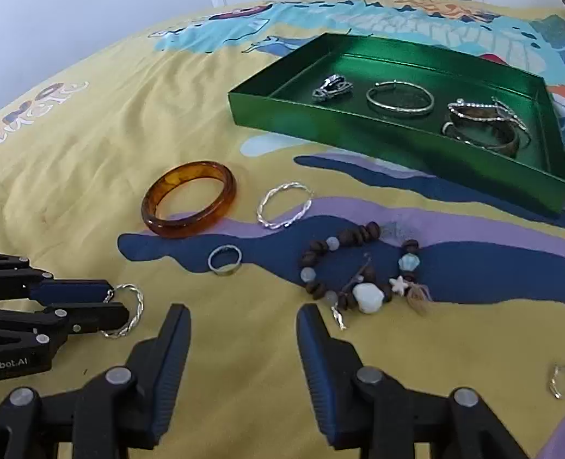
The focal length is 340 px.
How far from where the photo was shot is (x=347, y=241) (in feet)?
0.62

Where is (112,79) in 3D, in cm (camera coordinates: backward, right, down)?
(-52.4, -31.3, -28.5)

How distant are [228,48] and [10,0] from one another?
155.2cm

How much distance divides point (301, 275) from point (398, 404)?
0.11 meters

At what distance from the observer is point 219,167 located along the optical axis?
0.26 meters

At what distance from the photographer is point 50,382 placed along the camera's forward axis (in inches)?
5.93

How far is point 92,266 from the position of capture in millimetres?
214

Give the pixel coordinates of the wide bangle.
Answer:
[188,199]

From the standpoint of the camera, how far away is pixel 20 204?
0.904ft

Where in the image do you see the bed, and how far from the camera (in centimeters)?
(85, 140), 35.0 centimeters

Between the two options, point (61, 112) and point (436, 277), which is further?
point (61, 112)

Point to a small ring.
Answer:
(562, 381)

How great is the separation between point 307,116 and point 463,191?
0.14 m

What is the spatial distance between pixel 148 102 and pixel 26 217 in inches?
8.56

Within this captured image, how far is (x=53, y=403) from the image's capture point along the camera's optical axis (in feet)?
0.21

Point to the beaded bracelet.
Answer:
[363,274]

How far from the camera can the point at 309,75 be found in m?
0.37

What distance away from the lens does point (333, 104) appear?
315 millimetres

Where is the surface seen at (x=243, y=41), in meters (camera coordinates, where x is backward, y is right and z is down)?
(-0.522, -0.061, -0.332)

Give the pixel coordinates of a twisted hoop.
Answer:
[284,206]

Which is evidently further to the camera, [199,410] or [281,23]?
[281,23]

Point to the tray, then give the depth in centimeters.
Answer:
[358, 127], 24.1 centimeters

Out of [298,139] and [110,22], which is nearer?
[298,139]
